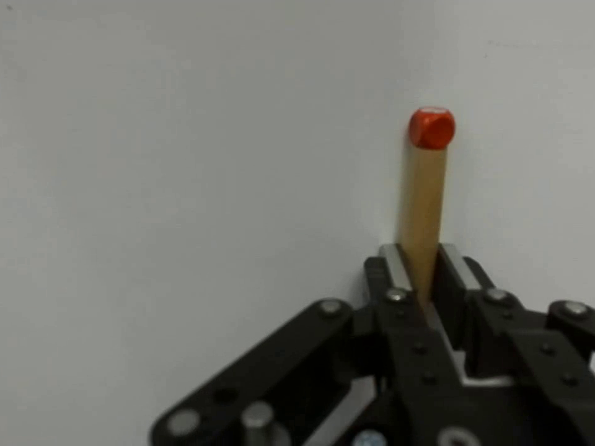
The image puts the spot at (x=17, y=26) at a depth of 143 millimeters.
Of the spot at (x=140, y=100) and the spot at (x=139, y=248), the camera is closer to the spot at (x=140, y=100).
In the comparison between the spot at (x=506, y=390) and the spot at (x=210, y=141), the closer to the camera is the spot at (x=506, y=390).
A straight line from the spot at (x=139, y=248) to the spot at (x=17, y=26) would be 78 millimeters long.
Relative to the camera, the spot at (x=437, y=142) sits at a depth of 142 millimeters.
